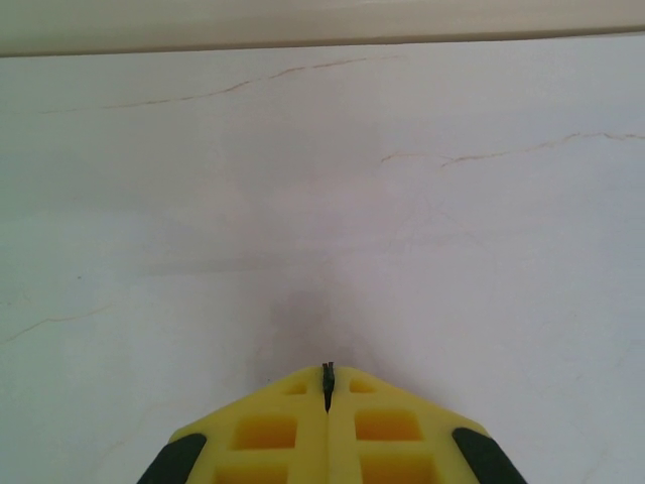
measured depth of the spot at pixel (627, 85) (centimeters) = 22.5
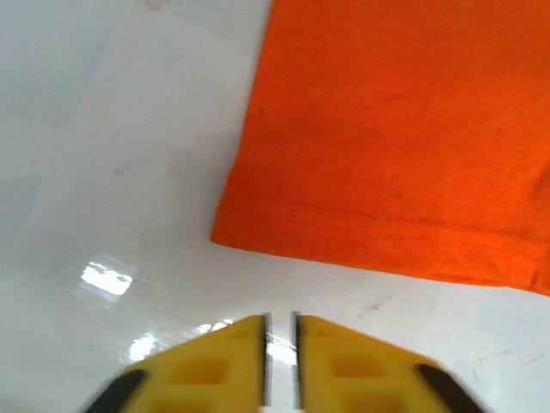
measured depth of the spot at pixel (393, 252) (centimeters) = 13.2
